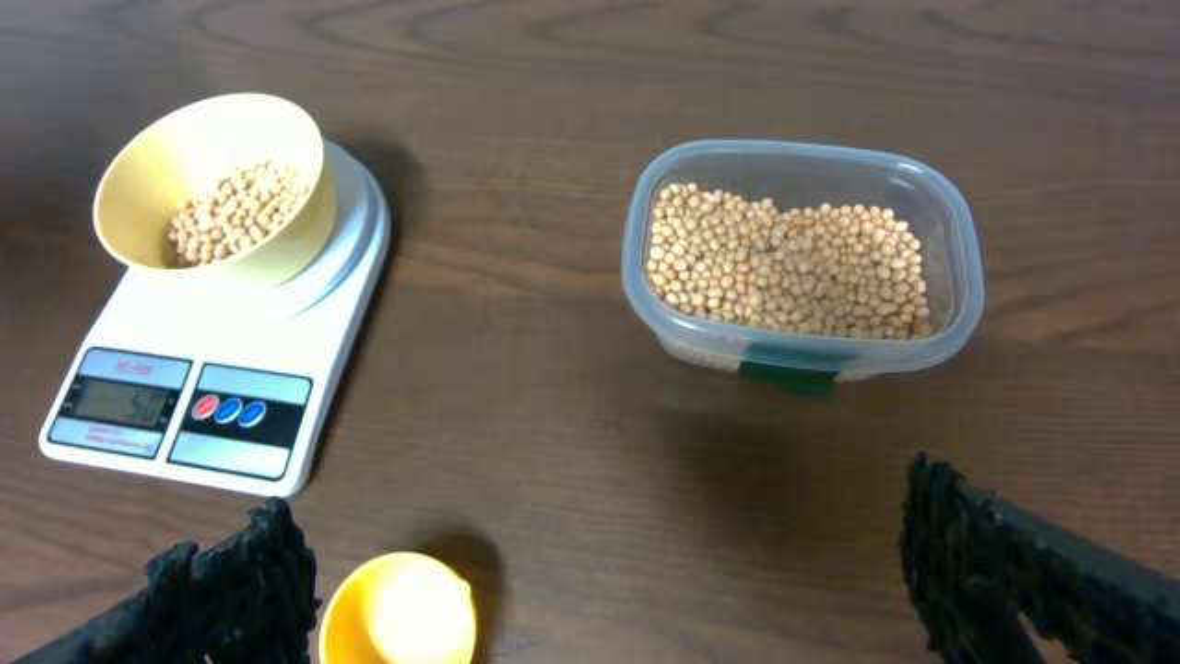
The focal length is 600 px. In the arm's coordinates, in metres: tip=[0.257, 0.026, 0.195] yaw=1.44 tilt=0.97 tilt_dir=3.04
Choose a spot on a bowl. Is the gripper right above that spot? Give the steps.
Bowl: at (235, 130)
Going straight down, the gripper lands at: (604, 637)
Gap right in the image ≈ -0.210 m
Gap up in the image ≈ 0.254 m
Image right, in the arm's axes = (cos(yaw), sin(yaw)) = (cos(1.44), sin(1.44)) = (0.130, 0.991)
Image up, in the arm's axes = (-sin(yaw), cos(yaw)) = (-0.991, 0.130)
Move = gap right · image right + gap up · image up = -0.210 · (0.130, 0.991) + 0.254 · (-0.991, 0.130) = (-0.279, -0.175) m
Goal = tip + move = (0.257, 0.026) + (-0.279, -0.175) = (-0.022, -0.149) m
Distance to move = √((-0.279)² + (-0.175)²) = 0.329 m
Lined up (within 0.02 m)? 0.329 ≥ 0.02, so no
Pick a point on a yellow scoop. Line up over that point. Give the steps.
Yellow scoop: at (399, 616)
Going straight down, the gripper lands at: (604, 637)
Gap right in the image ≈ -0.092 m
Gap up in the image ≈ 0.006 m
Image right, in the arm's axes = (cos(yaw), sin(yaw)) = (cos(1.44), sin(1.44)) = (0.130, 0.991)
Image up, in the arm's axes = (-sin(yaw), cos(yaw)) = (-0.991, 0.130)
Move = gap right · image right + gap up · image up = -0.092 · (0.130, 0.991) + 0.006 · (-0.991, 0.130) = (-0.018, -0.090) m
Goal = tip + move = (0.257, 0.026) + (-0.018, -0.090) = (0.239, -0.064) m
Distance to move = √((-0.018)² + (-0.090)²) = 0.092 m
Already lined up (within 0.02 m)? 0.092 ≥ 0.02, so no
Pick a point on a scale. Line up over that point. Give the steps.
Scale: at (203, 379)
Going straight down, the gripper lands at: (604, 637)
Gap right in the image ≈ -0.217 m
Gap up in the image ≈ 0.122 m
Image right, in the arm's axes = (cos(yaw), sin(yaw)) = (cos(1.44), sin(1.44)) = (0.130, 0.991)
Image up, in the arm's axes = (-sin(yaw), cos(yaw)) = (-0.991, 0.130)
Move = gap right · image right + gap up · image up = -0.217 · (0.130, 0.991) + 0.122 · (-0.991, 0.130) = (-0.149, -0.199) m
Goal = tip + move = (0.257, 0.026) + (-0.149, -0.199) = (0.108, -0.173) m
Distance to move = √((-0.149)² + (-0.199)²) = 0.249 m
Already lined up (within 0.02 m)? 0.249 ≥ 0.02, so no
